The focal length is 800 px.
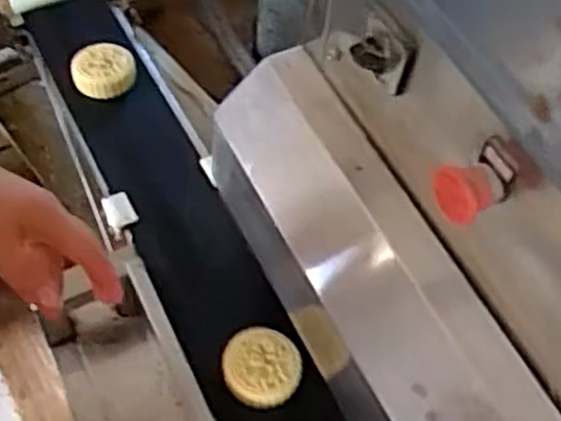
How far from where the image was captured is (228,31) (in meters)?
1.953

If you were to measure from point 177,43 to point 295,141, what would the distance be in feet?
4.759

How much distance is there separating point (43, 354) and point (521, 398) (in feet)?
3.688

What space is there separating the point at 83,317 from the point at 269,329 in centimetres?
23.4

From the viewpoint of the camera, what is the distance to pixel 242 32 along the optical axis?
1950 mm

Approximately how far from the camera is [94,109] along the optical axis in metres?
0.949

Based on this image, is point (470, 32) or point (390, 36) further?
point (390, 36)

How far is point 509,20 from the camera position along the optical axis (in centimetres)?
43.5

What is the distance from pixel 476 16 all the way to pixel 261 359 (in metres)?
0.402

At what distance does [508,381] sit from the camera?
0.540 meters

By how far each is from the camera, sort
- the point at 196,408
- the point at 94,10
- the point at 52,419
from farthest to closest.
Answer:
1. the point at 52,419
2. the point at 94,10
3. the point at 196,408

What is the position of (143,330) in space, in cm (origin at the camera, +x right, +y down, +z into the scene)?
(-15.6, 13.7, 90.7)

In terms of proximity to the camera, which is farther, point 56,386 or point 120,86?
point 56,386

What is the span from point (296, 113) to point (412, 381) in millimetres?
233

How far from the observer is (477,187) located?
1.614 ft

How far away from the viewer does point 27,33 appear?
105.2 cm

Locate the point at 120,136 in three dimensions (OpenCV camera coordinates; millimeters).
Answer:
(-190, -88, 943)

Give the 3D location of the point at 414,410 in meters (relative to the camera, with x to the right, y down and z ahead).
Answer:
(0.093, 0.139, 0.562)

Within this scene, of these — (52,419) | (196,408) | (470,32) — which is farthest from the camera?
(52,419)

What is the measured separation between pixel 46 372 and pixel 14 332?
0.334ft

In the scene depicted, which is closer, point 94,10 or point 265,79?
point 265,79

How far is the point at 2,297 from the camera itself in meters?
1.523

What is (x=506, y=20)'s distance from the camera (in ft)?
1.436
